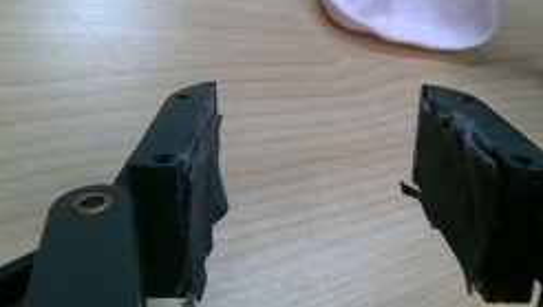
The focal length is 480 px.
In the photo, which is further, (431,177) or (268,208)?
(268,208)

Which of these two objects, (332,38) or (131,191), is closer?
(131,191)

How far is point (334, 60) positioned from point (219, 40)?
0.176ft

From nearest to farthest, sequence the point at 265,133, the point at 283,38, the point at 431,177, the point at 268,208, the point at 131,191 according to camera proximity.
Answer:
the point at 131,191, the point at 431,177, the point at 268,208, the point at 265,133, the point at 283,38

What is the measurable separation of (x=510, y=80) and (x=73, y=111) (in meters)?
0.230

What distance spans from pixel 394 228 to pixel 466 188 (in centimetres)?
7.8

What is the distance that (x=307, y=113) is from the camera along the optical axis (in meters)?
0.181

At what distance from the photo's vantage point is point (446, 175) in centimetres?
9.1

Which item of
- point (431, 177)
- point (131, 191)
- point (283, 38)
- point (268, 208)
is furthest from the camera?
point (283, 38)

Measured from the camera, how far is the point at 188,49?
0.589 feet

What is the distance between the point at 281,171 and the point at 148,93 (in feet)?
0.166

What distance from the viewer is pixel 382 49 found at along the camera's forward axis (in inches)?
9.27

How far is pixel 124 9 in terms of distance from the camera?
0.181m

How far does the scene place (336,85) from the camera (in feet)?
0.656

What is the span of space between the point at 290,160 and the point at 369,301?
5.1 centimetres

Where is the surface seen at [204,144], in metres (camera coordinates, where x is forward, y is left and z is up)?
(0.087, 0.012, 0.002)

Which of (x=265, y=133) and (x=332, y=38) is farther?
(x=332, y=38)

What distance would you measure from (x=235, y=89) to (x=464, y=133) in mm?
104

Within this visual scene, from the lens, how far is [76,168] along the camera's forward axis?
13.0 cm

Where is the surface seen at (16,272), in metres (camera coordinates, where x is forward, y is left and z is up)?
(0.069, 0.036, -0.017)

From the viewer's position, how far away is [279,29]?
21.2 cm

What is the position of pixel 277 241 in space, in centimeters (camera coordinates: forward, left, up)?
(13.9, -0.2, -2.5)

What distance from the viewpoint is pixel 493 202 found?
0.247ft
